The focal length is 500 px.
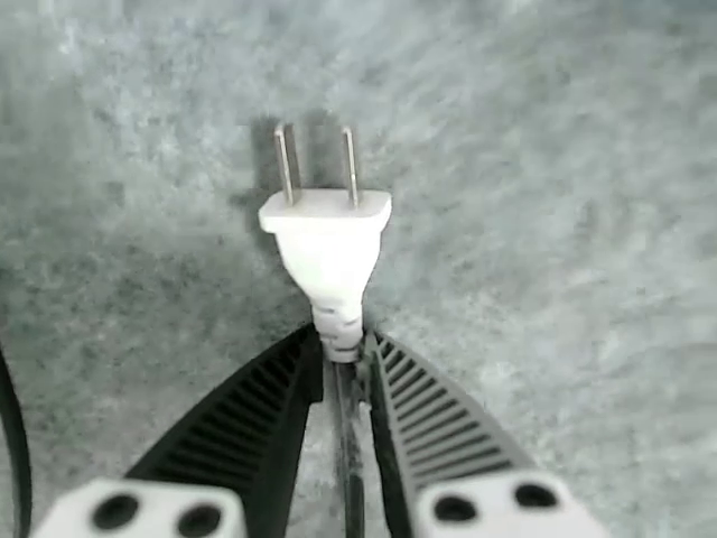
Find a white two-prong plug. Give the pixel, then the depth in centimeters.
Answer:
(327, 238), 10.6 centimeters

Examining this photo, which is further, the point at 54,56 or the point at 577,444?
the point at 577,444

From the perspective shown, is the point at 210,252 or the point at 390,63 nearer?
the point at 390,63

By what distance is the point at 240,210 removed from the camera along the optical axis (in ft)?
0.39

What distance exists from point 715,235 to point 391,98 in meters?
0.08

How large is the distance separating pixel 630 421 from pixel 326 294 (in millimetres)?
87

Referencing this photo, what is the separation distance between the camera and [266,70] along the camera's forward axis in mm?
104

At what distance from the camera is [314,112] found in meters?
0.11

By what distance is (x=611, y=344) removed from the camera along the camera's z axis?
0.406ft

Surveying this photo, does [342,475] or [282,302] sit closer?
[282,302]

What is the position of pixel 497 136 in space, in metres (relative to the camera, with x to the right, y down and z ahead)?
(0.029, -0.028, 0.106)

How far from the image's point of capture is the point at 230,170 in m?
0.11

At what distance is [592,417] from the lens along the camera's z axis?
0.436 feet

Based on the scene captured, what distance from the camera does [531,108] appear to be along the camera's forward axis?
104mm

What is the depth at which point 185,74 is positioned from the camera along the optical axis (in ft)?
0.35

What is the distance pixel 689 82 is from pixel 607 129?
0.02m

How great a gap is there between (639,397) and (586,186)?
0.06 m

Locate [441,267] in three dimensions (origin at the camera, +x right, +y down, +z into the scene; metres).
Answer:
(0.020, 0.000, 0.119)
